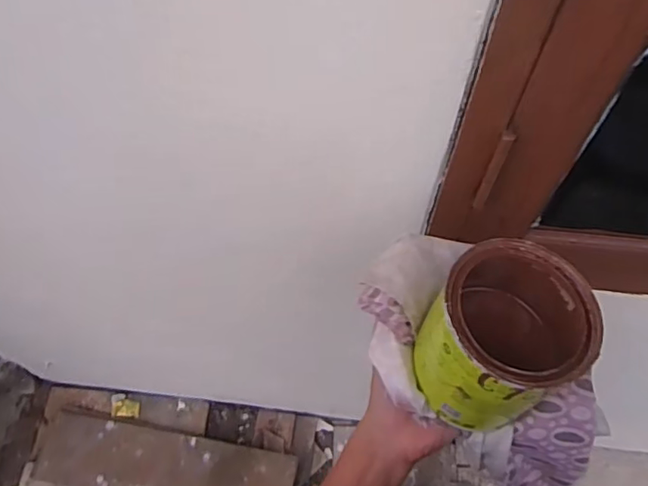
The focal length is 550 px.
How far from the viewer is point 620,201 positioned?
1562 mm

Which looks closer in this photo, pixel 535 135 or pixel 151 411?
pixel 535 135

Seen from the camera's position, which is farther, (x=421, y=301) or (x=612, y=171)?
(x=612, y=171)

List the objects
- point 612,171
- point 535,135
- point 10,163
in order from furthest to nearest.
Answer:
point 612,171 > point 10,163 > point 535,135

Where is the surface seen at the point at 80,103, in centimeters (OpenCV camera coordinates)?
(-53.7, -31.1, 121.7)

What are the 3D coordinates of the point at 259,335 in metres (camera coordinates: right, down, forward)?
(-0.191, 0.275, 1.680)

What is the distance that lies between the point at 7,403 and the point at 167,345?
1.265ft

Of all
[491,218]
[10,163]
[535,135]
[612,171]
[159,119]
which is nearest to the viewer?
[535,135]

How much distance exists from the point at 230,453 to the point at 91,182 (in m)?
0.727

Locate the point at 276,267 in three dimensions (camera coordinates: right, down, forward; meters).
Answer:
(-0.140, 0.070, 1.644)

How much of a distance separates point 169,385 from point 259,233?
48.8cm

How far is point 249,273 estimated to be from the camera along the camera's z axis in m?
1.616

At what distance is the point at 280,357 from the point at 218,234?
1.460 ft

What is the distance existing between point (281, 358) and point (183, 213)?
55.5cm

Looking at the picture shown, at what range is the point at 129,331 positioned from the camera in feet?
4.786

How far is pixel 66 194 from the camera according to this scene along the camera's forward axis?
4.119 feet

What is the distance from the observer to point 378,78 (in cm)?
154.1

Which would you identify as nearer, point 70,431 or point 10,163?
point 10,163

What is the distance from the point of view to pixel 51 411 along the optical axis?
1.454 m

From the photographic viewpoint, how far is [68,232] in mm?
1288

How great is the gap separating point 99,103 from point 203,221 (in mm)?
419

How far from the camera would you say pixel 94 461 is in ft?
4.503

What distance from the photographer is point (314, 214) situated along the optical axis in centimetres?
163.3
